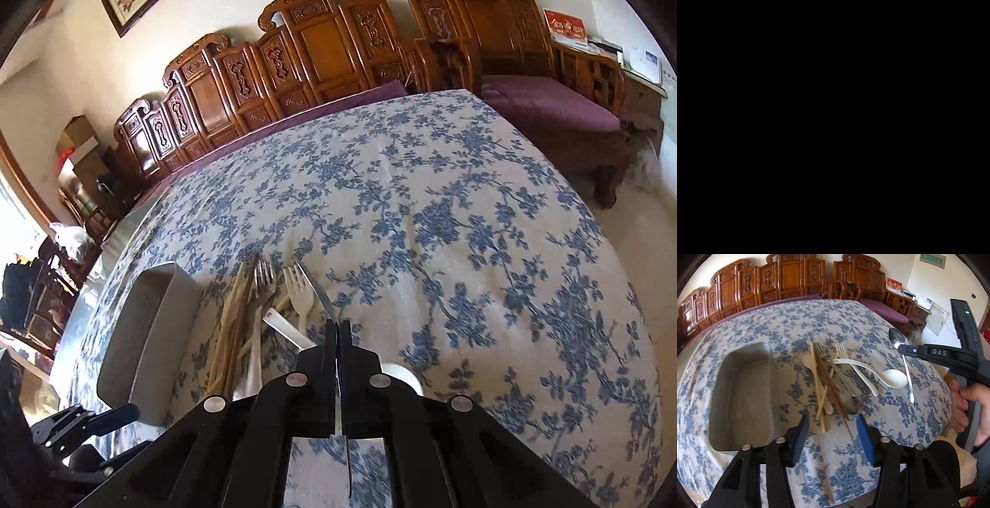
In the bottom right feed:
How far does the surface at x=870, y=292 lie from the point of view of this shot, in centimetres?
110.3 centimetres
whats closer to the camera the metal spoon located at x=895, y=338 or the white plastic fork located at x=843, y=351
the metal spoon
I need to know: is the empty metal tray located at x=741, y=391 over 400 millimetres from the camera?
no
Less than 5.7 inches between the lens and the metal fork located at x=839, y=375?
no
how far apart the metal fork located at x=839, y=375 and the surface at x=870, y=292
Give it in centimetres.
151.7 centimetres
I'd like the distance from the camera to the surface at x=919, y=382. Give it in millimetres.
270 millimetres
